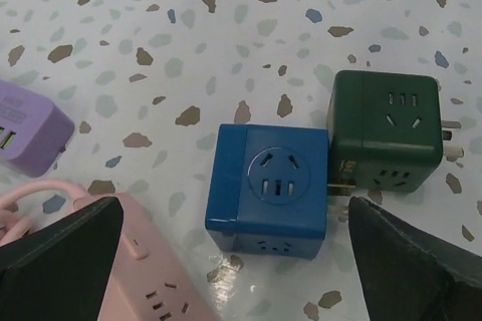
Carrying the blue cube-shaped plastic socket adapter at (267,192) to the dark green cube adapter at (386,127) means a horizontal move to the right in the frame.
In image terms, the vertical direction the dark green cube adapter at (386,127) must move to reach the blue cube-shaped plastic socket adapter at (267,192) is down.
